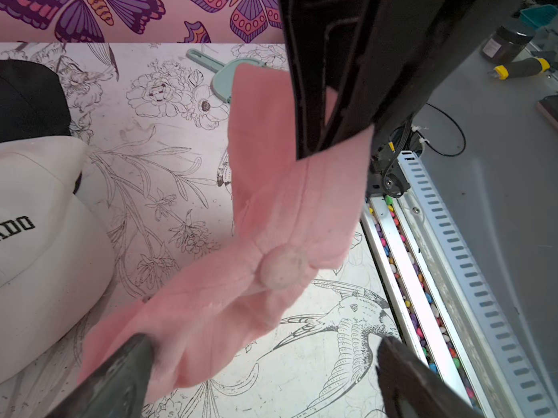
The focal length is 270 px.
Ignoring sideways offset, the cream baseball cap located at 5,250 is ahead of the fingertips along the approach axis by 151 mm.
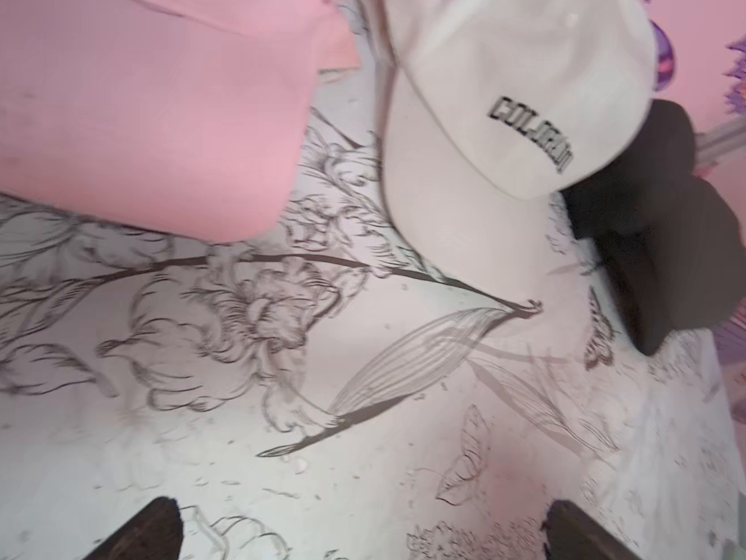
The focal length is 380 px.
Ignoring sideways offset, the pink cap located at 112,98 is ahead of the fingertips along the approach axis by 86 mm.
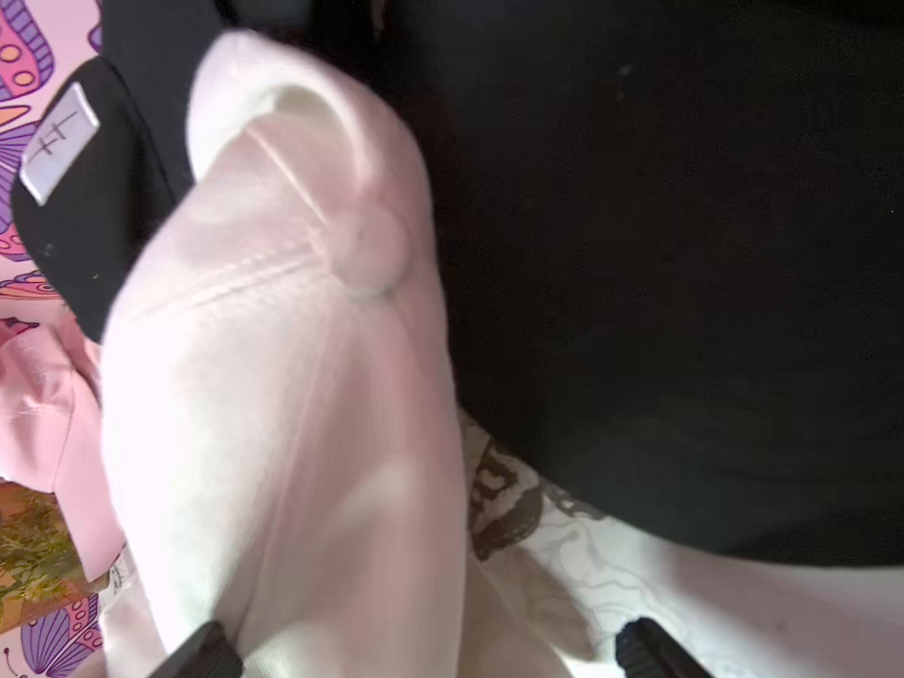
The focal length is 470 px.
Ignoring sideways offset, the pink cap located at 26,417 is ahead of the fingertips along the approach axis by 223 mm.
